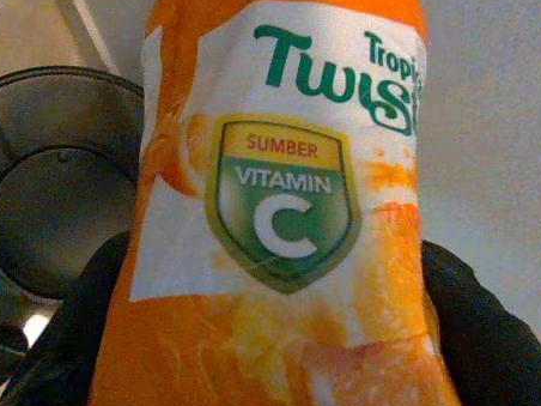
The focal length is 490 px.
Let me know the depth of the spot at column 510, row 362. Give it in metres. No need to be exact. 0.07 metres
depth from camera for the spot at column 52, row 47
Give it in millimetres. 588 millimetres
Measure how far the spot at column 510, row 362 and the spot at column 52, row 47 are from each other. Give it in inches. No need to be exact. 25 inches
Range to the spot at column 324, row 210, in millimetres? 66 millimetres
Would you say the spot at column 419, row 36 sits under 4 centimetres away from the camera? No
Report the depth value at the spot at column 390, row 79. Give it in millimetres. 78 millimetres
